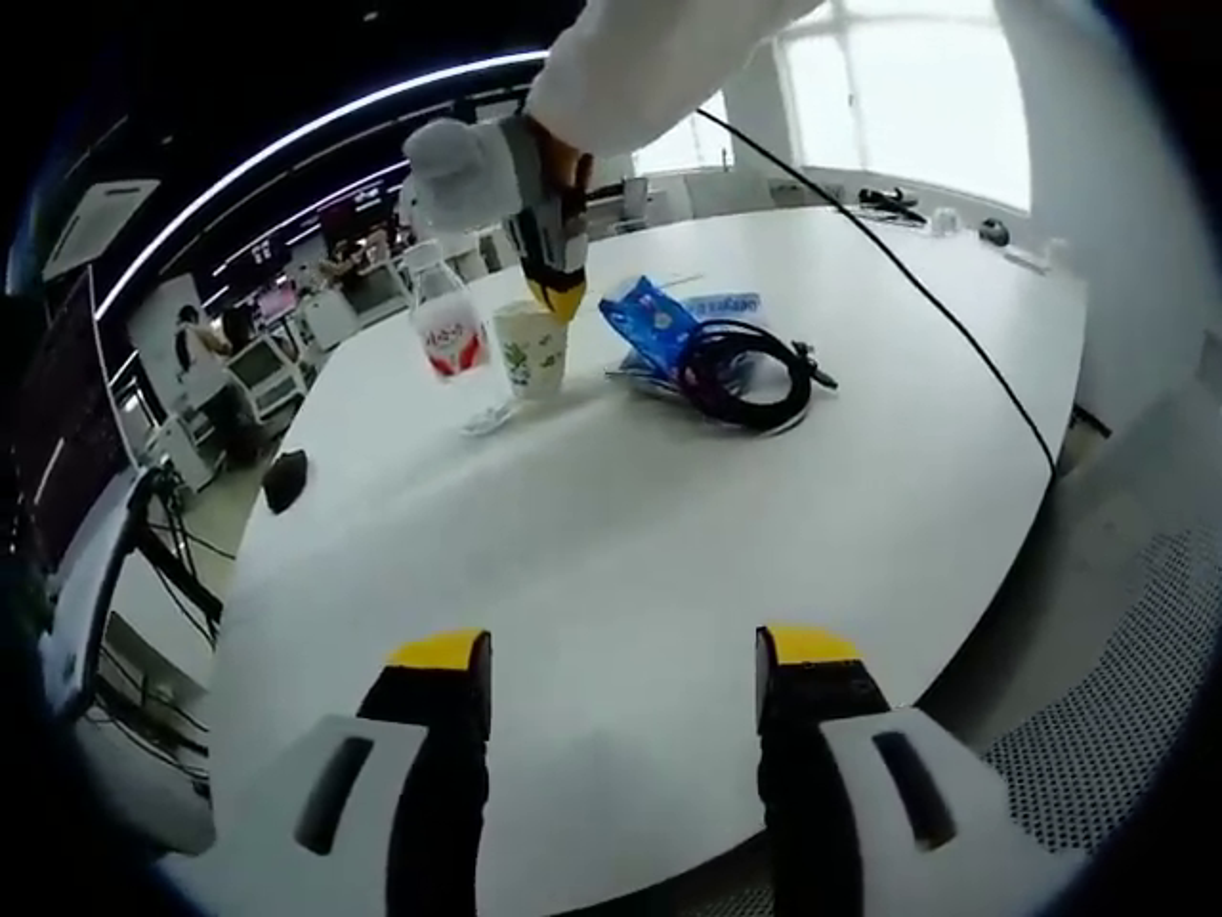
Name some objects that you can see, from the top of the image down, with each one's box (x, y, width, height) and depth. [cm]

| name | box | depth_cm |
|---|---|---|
| clear plastic bottle | [403, 241, 107, 193] | 29.1 |
| blue snack bag | [600, 277, 99, 103] | 35.4 |
| blue snack bag | [607, 292, 161, 103] | 34.2 |
| coiled black cable | [676, 319, 162, 115] | 31.4 |
| black computer mouse | [262, 451, 45, 63] | 33.4 |

